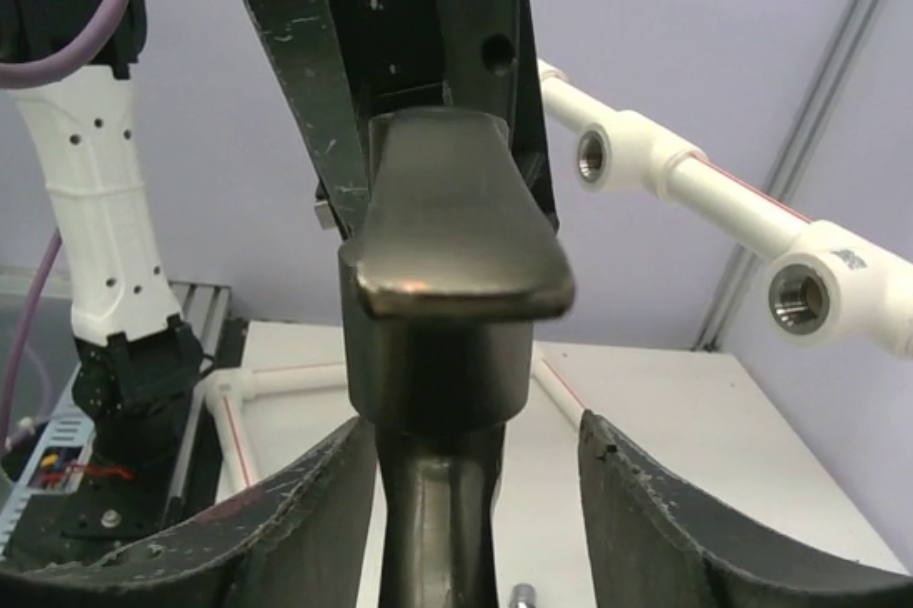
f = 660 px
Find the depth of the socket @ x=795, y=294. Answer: 0.257 meters.
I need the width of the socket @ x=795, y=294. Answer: 0.027 meters.
